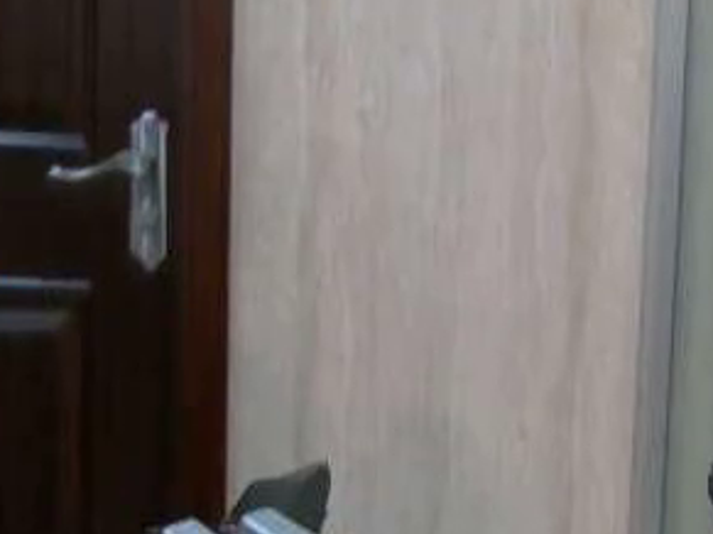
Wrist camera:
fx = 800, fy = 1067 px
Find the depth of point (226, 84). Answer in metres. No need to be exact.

0.93 m

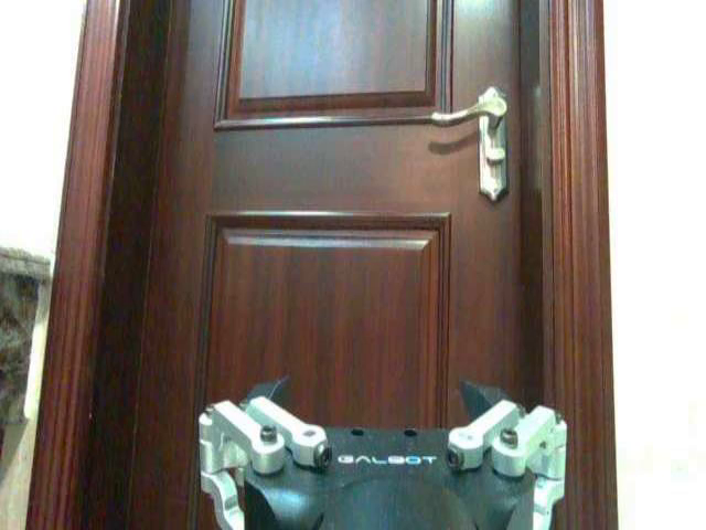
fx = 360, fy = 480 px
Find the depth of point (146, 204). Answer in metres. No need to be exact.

0.67 m

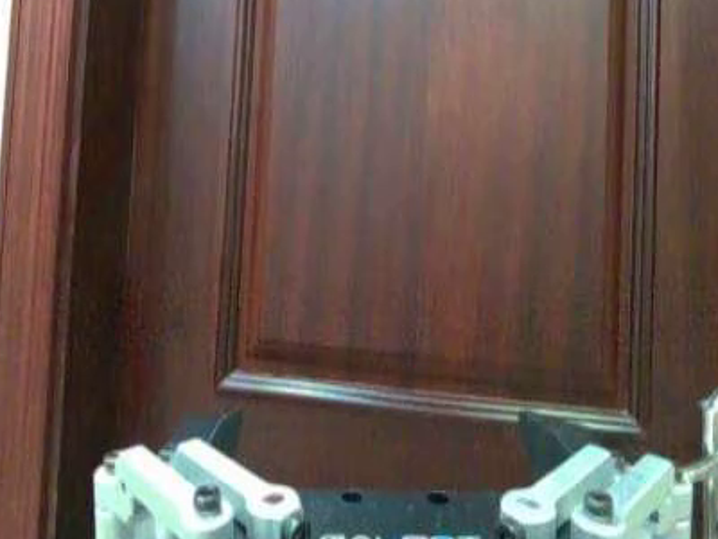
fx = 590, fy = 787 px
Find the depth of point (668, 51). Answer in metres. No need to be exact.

0.58 m

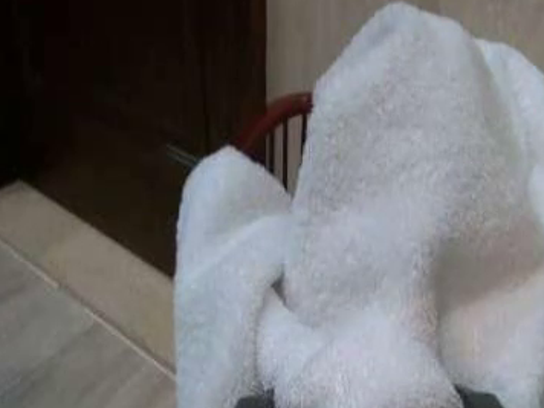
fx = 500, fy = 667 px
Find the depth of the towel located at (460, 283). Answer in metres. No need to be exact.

0.21 m

